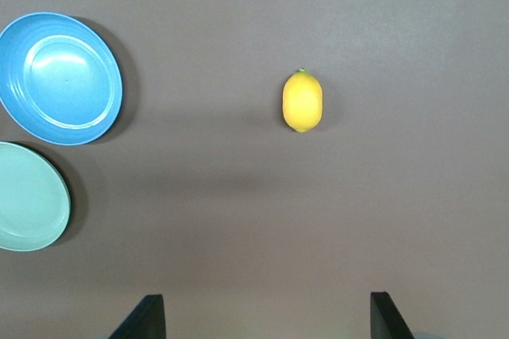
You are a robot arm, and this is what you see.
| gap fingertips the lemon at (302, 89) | 37 cm |
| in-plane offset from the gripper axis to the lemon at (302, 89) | right by 3 cm / up by 13 cm |
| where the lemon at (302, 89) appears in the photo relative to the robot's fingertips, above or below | above |
